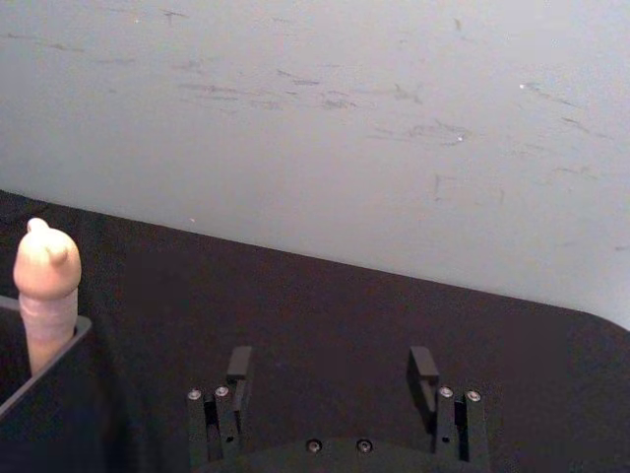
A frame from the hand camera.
The actual distance between the stirring spoon @ (x=43, y=280) and the point at (x=100, y=183) is close to 0.38 m.
The actual distance between the point at (x=182, y=380) and the point at (x=321, y=199) is close to 0.22 m.
The actual distance between the point at (x=395, y=359) and the point at (x=379, y=138) is close to 0.20 m.
The actual distance between the point at (x=68, y=309) and the point at (x=177, y=403) is close to 0.16 m.
The image puts the point at (x=177, y=403) at a depth of 0.26 m.
The distance from the camera to the stirring spoon @ (x=43, y=280) comes out to 0.11 m.
In camera coordinates, the point at (x=379, y=138) has a depth of 0.36 m.
The estimated depth of the point at (x=68, y=309) from the camera is 0.12 m.
